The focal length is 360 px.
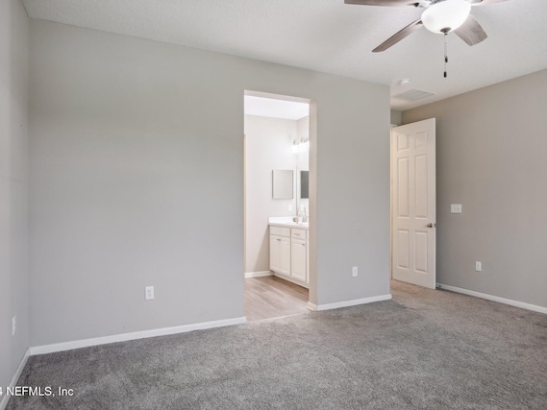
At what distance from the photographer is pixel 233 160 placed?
340cm

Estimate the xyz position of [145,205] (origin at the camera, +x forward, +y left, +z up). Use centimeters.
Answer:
(305, 109, -1)

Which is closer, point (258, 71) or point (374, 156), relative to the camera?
point (258, 71)

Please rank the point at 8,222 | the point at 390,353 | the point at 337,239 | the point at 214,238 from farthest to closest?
1. the point at 337,239
2. the point at 214,238
3. the point at 390,353
4. the point at 8,222

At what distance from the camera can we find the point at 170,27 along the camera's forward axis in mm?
2865

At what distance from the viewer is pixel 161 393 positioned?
7.06 feet

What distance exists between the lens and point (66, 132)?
9.18 ft

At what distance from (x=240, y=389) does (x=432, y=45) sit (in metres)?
3.20

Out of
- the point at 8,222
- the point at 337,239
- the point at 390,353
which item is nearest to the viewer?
the point at 8,222

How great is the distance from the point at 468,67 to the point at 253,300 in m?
3.46

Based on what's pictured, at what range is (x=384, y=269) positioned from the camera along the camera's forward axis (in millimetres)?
4291

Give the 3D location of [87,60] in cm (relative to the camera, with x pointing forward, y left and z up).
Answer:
(288, 150, 116)

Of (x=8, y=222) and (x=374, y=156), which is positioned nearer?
(x=8, y=222)

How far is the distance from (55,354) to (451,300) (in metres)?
4.06

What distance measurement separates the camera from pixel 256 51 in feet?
10.9

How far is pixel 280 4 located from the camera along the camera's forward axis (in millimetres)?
2527

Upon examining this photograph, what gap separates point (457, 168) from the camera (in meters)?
4.67

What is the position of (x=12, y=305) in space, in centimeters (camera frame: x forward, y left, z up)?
(224, 164, -63)

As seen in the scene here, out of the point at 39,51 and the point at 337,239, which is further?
the point at 337,239

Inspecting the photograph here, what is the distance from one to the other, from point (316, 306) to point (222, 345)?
50.6 inches

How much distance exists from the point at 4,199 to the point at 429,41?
3423mm

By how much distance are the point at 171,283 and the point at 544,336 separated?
3.27 metres

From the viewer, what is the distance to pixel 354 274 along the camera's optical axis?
4.07 meters
